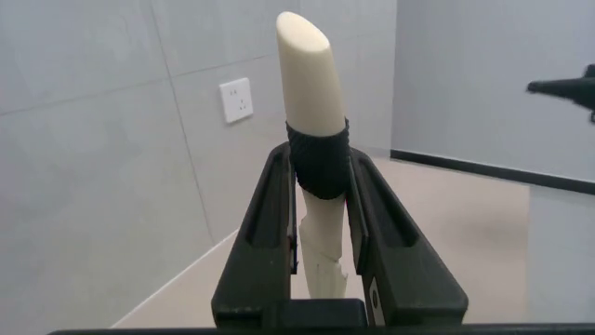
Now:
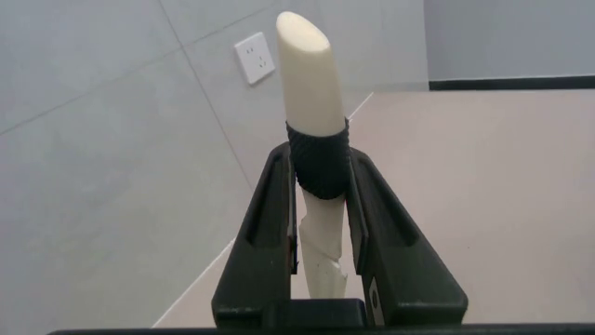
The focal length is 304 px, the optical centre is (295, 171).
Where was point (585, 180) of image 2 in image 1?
[513, 261]
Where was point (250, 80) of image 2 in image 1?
[228, 119]
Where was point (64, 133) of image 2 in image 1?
[27, 137]
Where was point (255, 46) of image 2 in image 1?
[238, 90]
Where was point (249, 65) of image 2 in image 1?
[230, 106]
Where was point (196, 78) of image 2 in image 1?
[177, 108]
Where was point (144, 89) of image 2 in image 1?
[123, 109]
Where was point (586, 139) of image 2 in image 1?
[516, 223]
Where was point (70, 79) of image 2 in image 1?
[49, 86]
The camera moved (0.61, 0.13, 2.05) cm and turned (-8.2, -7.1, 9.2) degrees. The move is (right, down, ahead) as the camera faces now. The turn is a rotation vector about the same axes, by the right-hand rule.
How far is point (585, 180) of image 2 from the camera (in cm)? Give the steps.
Same point in image 1: (513, 261)
Lens distortion: too large to triangulate
Depth: about 55.8 cm
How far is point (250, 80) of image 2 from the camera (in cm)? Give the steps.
Same point in image 1: (228, 119)
Lens distortion: small
With the camera's turn undone = (228, 119) rotated by (8.2, 7.1, -9.2) degrees = (254, 83)
Disparity in x = 254 - 250 = 4 px, too small to triangulate
Depth: about 65.9 cm
